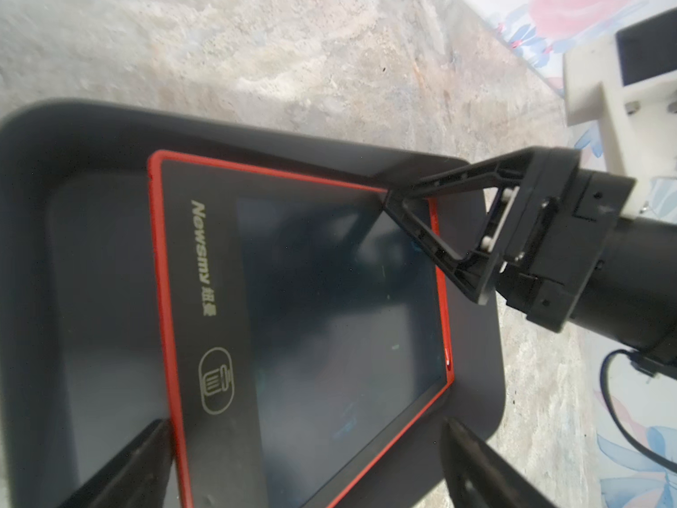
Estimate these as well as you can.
The range from the camera to pixel 576,174 is 14.6 centimetres.
The distance from the camera to pixel 0,26 is 10.2 centimetres.
Along the camera's viewing axis, pixel 626,340 is 15.2 centimetres out.
The distance between the lens and pixel 639,82 is 16.5 centimetres.
The distance from the camera to pixel 578,39 is 43.8 centimetres.
